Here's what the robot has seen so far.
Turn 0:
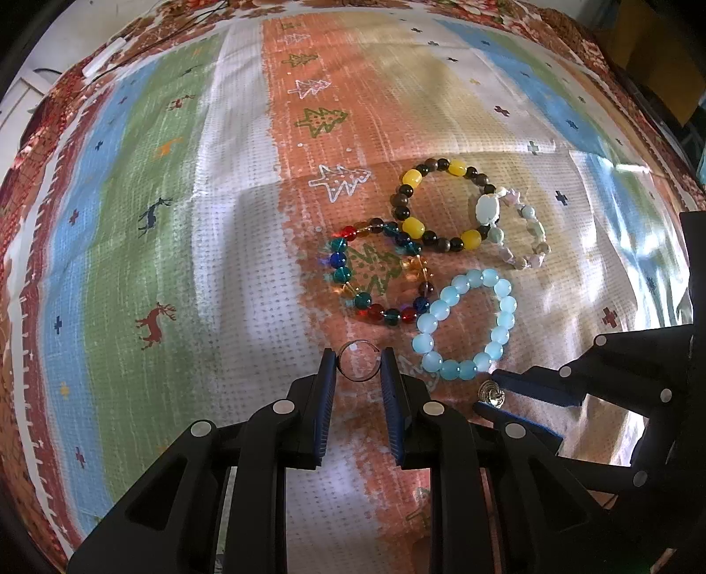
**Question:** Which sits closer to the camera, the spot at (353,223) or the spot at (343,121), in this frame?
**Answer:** the spot at (353,223)

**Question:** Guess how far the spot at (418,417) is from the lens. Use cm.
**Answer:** ~7.6 cm

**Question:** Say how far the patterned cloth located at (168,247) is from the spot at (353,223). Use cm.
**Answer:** ~12.8 cm

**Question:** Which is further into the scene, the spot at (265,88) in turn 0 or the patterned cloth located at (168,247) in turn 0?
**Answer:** the spot at (265,88) in turn 0

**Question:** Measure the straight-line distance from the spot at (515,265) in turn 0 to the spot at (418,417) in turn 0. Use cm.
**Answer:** ~13.9 cm

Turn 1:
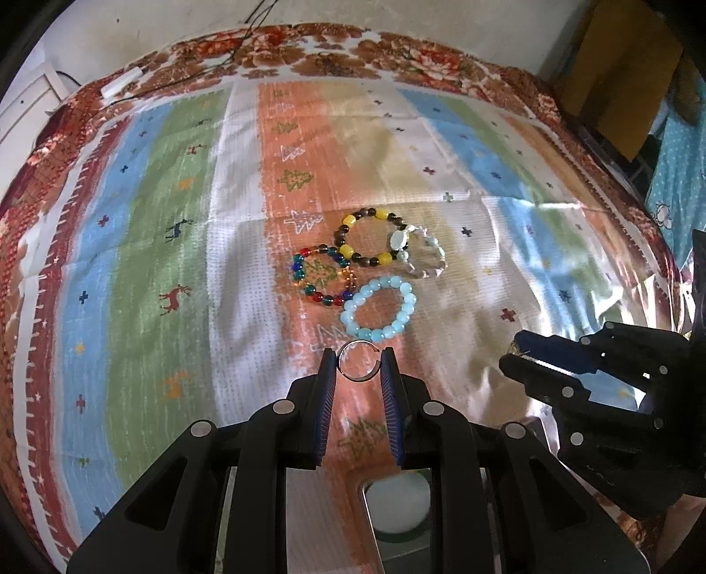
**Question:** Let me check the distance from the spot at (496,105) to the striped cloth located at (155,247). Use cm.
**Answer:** ~98.3 cm

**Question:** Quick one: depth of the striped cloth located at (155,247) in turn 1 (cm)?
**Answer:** ~23.2 cm

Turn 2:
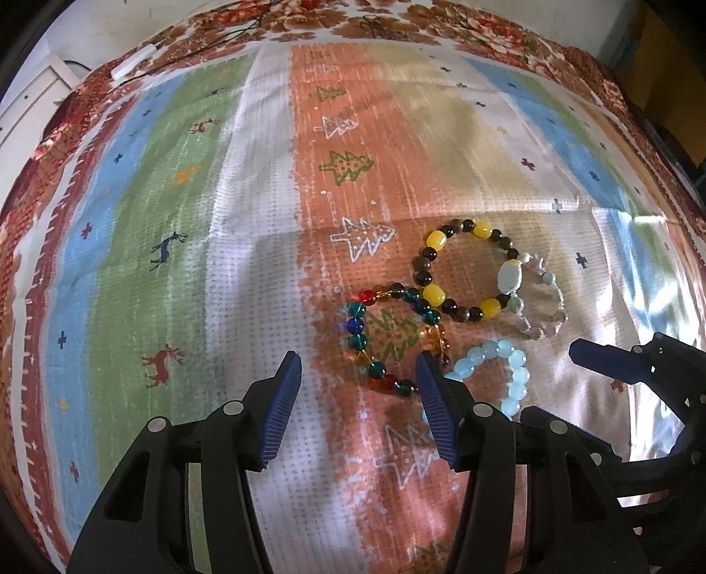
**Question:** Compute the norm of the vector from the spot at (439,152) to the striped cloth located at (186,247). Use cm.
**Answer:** ~22.4 cm

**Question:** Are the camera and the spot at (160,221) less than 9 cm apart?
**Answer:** no

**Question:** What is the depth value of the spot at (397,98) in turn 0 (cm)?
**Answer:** ~20.5 cm

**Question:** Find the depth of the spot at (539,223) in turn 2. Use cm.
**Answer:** ~19.3 cm

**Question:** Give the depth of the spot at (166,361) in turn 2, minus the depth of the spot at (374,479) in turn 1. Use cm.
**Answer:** -4.5 cm

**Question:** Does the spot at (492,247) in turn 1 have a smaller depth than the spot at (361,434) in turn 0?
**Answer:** no

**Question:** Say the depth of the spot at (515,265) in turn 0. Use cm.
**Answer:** ~16.4 cm

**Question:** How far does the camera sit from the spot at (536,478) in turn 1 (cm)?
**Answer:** ~4.9 cm

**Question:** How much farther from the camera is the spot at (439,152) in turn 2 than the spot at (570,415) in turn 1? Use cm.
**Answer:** 12.6 cm

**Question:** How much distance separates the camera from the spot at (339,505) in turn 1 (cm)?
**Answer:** ~16.3 cm

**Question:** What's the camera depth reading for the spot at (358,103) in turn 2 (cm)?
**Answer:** ~24.1 cm

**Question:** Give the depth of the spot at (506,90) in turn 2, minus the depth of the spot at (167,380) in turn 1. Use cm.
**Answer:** 12.8 cm

